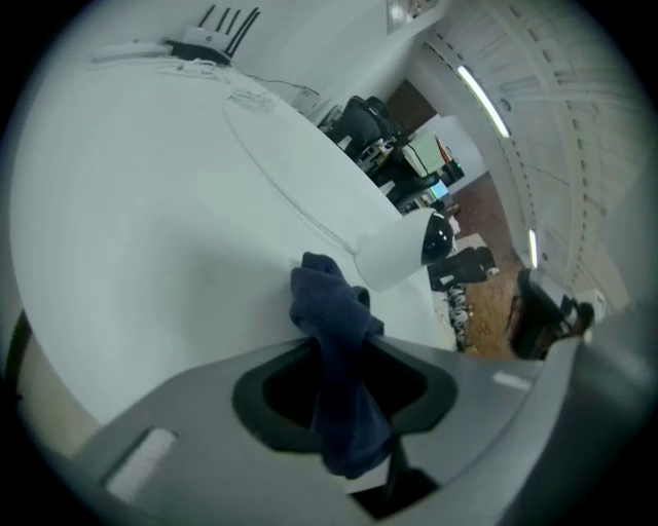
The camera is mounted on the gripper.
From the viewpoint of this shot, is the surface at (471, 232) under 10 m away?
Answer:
yep
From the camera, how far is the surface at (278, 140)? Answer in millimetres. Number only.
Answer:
210
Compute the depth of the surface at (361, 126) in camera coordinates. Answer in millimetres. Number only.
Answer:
1245
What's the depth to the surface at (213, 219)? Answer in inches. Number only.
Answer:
3.8
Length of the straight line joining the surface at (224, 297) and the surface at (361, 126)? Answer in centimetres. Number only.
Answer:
181.5
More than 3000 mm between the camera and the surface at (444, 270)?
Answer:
nope
